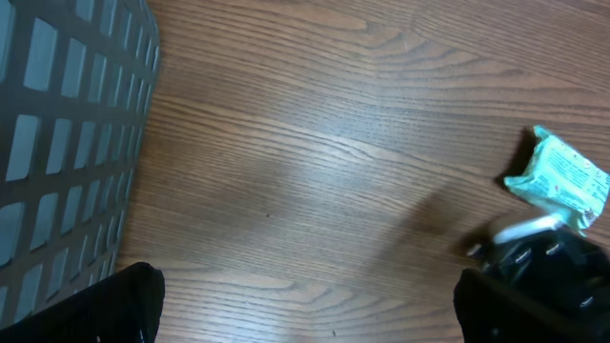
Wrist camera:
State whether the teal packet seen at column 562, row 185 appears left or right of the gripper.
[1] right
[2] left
1
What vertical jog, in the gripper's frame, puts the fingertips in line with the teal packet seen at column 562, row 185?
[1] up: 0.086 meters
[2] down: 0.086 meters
2
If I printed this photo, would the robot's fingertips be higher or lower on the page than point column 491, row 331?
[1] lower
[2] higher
2
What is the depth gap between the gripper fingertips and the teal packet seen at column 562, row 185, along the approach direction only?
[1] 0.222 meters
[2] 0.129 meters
1
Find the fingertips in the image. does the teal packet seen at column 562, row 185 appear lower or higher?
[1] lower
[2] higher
2
